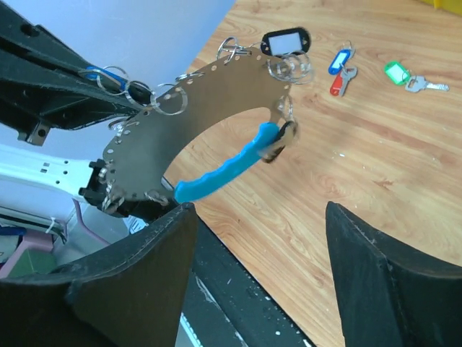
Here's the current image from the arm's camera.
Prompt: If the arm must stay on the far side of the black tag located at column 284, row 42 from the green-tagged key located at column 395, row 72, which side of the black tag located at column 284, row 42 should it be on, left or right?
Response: left

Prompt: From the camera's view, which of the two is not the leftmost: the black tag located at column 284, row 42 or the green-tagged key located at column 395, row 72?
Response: the green-tagged key

